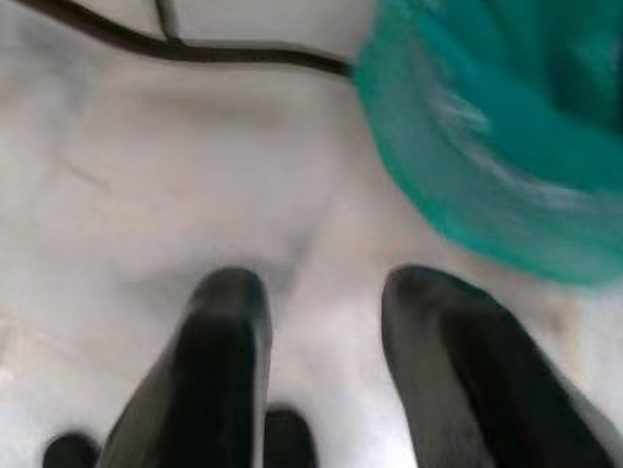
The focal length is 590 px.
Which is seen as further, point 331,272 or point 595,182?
point 331,272

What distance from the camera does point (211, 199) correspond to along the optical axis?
67.3 centimetres

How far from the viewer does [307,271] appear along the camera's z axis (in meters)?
0.66

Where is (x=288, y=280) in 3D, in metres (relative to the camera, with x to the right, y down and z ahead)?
(-0.026, 0.051, 0.652)

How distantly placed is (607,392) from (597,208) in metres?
0.34

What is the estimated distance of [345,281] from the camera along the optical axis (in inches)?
25.65

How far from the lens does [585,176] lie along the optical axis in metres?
0.39

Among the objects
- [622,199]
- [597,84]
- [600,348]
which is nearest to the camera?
[622,199]

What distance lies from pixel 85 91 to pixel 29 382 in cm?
35.3

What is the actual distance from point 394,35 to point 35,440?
55.0cm

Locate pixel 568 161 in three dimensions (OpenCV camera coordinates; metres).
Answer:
(0.161, -0.045, 0.388)

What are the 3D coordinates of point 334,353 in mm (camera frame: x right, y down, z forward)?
(24, 128, 634)

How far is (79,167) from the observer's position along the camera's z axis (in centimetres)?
68.4

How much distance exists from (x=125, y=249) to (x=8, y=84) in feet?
0.91

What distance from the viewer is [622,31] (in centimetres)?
52.5

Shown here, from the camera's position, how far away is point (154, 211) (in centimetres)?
66.9

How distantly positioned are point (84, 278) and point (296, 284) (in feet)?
0.80

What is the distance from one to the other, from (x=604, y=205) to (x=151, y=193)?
0.47 m

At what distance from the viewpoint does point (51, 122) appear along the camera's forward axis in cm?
70.0

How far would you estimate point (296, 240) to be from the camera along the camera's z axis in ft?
2.17

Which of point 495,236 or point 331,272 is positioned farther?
point 331,272

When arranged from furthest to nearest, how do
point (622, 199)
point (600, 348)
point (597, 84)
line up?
point (600, 348), point (597, 84), point (622, 199)
